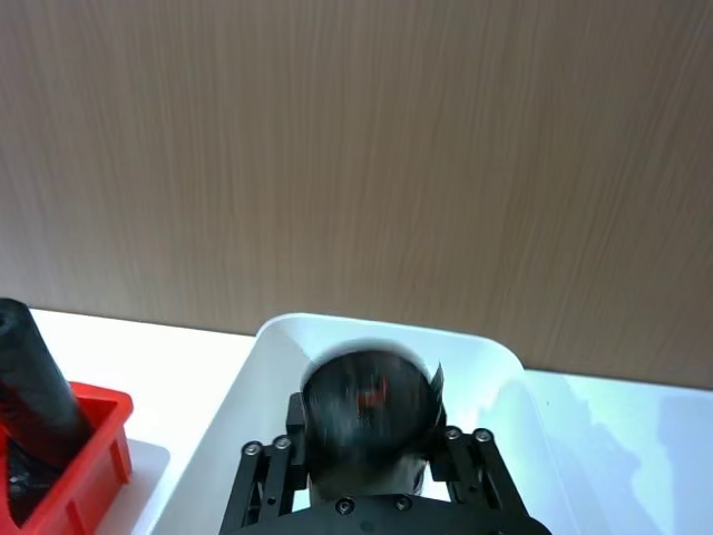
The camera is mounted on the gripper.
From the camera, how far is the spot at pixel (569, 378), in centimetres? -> ~48 centimetres
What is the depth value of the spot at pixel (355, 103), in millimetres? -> ~377 millimetres
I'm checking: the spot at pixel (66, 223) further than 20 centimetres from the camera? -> yep
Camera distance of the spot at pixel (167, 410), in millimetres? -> ~401 millimetres
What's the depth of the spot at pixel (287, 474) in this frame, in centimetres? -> ~13 centimetres
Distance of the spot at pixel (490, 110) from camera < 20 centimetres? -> nope
